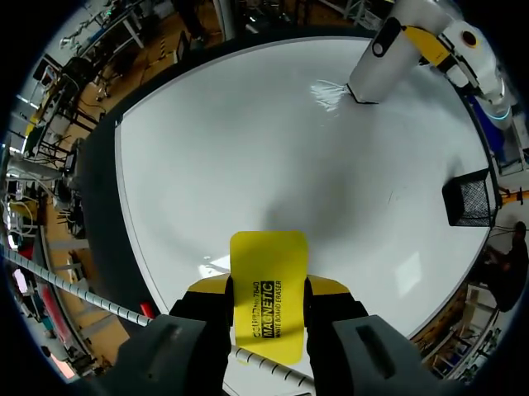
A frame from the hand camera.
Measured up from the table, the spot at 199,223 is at 0.000 m.
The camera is 0.186 m above the table.
